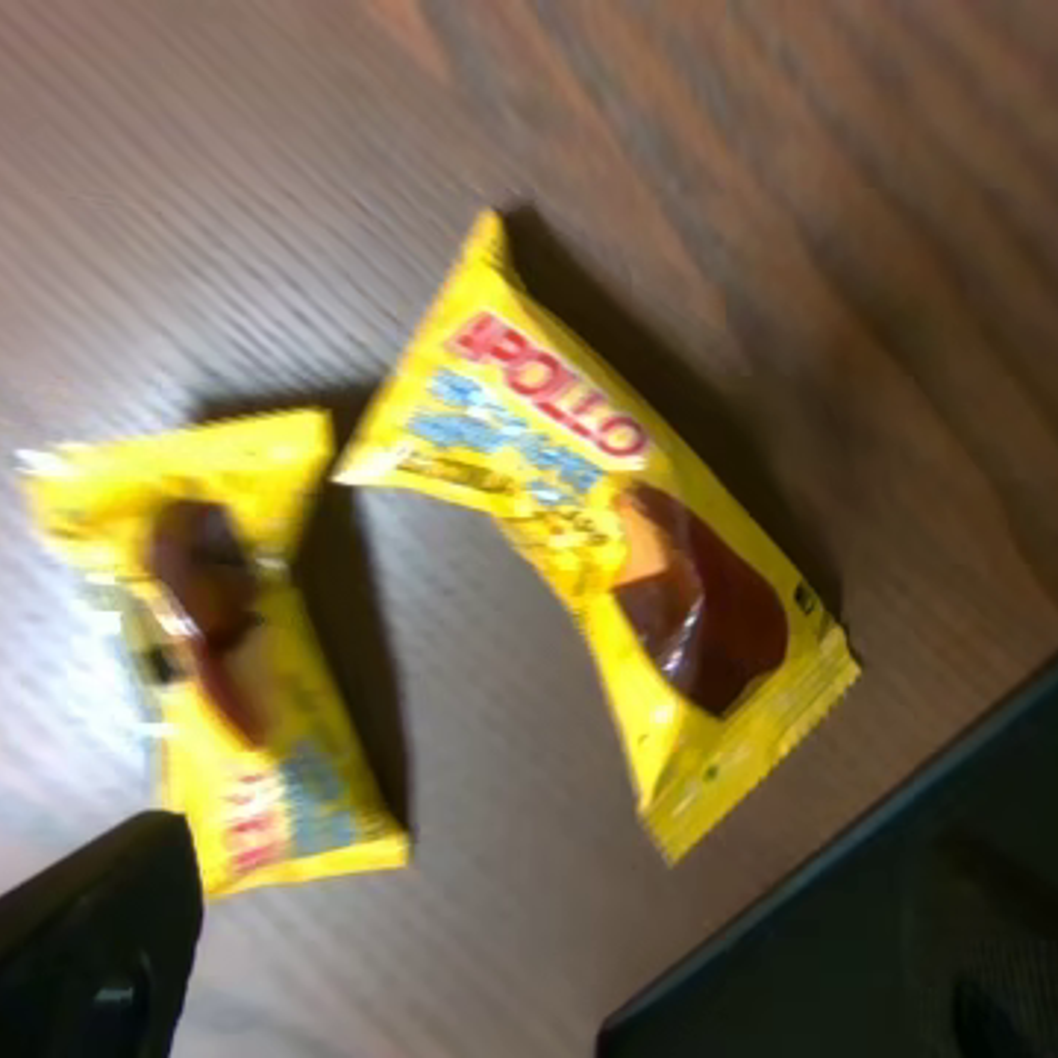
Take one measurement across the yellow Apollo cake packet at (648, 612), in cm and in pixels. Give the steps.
Physical size ≈ 10.3 cm
Edges: (411, 341), (777, 759)
Apparent size = sqrt((777 - 411)^2 + (759 - 341)^2) = 556 px
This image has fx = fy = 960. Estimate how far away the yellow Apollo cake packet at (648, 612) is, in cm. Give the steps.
Depth = focal length * physical size / apparent size = 960 * 10.3 / 556 = 17.8 cm
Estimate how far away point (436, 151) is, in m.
0.18
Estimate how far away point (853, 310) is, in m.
0.18
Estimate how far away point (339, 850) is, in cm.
20.0
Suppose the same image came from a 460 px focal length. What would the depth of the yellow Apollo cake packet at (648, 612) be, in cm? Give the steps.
Depth = focal length * physical size / apparent size = 460 * 10.3 / 556 = 8.5 cm
